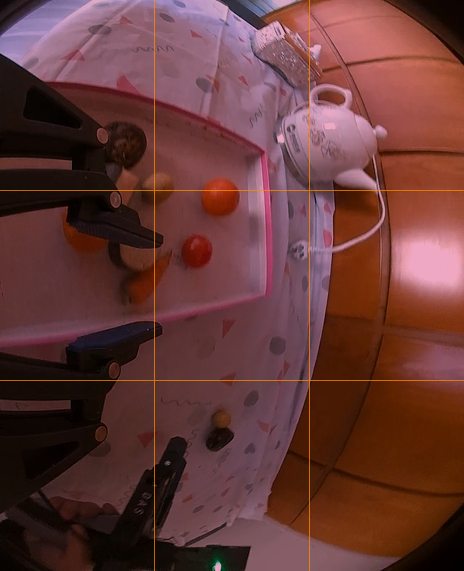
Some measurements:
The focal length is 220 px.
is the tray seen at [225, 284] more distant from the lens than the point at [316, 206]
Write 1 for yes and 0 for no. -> 0
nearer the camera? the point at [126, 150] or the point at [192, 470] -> Should be the point at [126, 150].
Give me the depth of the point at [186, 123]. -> It's roughly 17.4 cm from the lens.
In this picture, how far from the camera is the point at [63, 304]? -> It's roughly 13.4 cm from the lens.
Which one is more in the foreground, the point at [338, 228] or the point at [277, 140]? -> That would be the point at [277, 140].
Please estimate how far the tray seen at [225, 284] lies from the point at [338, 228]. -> It's about 32.7 cm.
